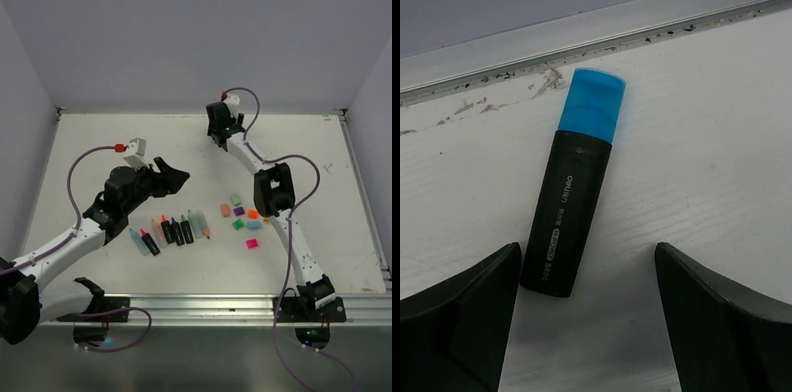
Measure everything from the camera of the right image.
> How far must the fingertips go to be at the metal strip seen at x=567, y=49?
10.5 cm.
